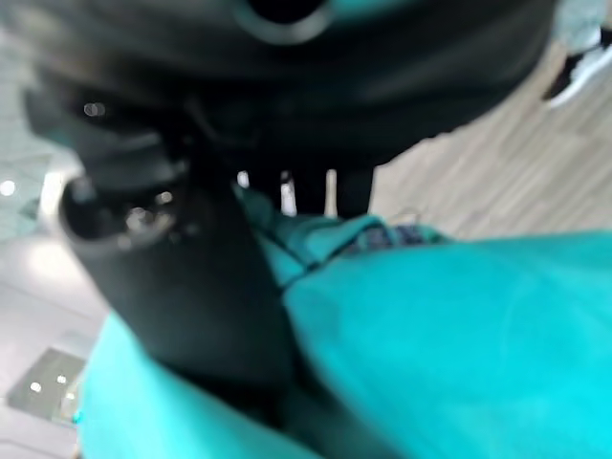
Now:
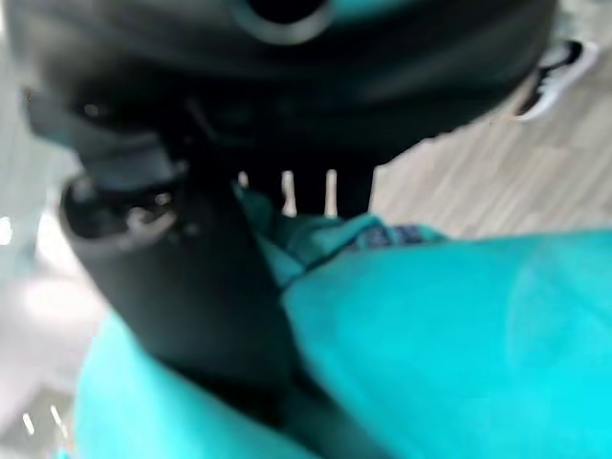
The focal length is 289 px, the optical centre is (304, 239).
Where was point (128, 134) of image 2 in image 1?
on the gripper
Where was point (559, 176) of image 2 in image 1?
[576, 164]
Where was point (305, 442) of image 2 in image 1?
on the gripper
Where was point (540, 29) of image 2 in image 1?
on the gripper
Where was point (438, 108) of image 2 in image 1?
on the gripper
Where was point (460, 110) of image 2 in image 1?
on the gripper
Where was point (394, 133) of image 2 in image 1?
on the gripper
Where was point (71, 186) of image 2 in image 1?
on the gripper
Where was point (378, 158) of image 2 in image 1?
on the gripper
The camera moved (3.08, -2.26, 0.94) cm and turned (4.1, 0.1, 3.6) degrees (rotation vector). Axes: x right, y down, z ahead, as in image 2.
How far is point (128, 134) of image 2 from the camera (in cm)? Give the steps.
In image 1: it moves with the camera, so can't triangulate
Estimated depth ≈ 5.3 cm
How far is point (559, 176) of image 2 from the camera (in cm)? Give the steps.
In image 1: (576, 164)
Lens distortion: small
Without the rotation = (576, 164) rotated by (-4.1, -0.1, -3.6) degrees = (566, 169)
Disparity in x = 566 - 559 = 7 px, too small to triangulate
Estimated depth ≈ 89.9 cm
